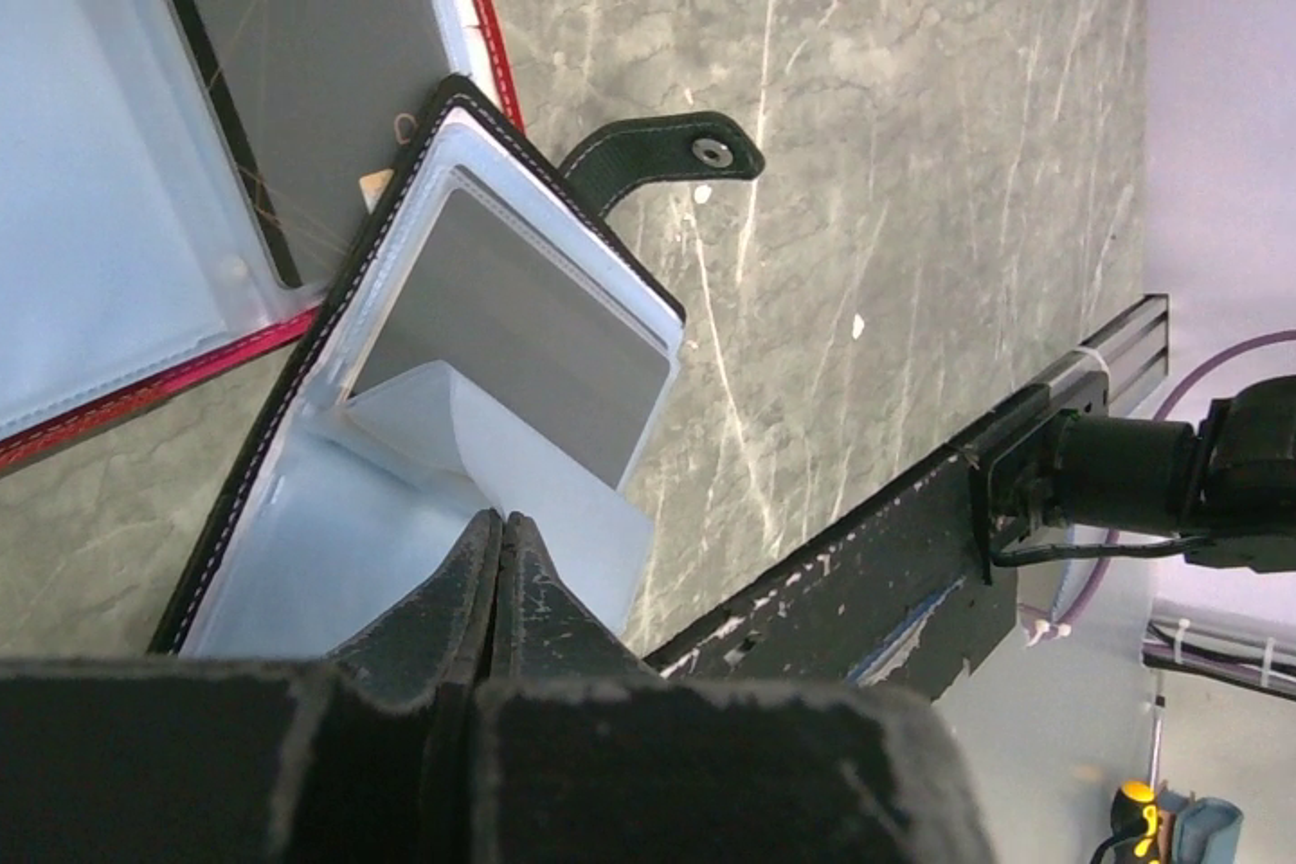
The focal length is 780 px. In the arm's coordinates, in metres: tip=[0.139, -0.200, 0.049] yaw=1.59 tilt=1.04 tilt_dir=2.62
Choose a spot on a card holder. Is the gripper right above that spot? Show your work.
Card holder: pixel (465, 400)
Spot straight below the gripper: (415, 507)
Offset right in the picture ≈ -0.002 m
Offset up in the picture ≈ 0.024 m
Picture right, in the arm's axes = (cos(yaw), sin(yaw)) = (cos(1.59), sin(1.59)) = (-0.019, 1.000)
Picture up, in the arm's axes = (-sin(yaw), cos(yaw)) = (-1.000, -0.019)
Move = offset right × picture right + offset up × picture up = -0.002 × (-0.019, 1.000) + 0.024 × (-1.000, -0.019) = (-0.024, -0.002) m
New position = tip + move = (0.139, -0.200) + (-0.024, -0.002) = (0.115, -0.202) m
Distance to move = √((-0.024)² + (-0.002)²) = 0.024 m
Lined up (within 0.02 m)? 0.024 ≥ 0.02, so no
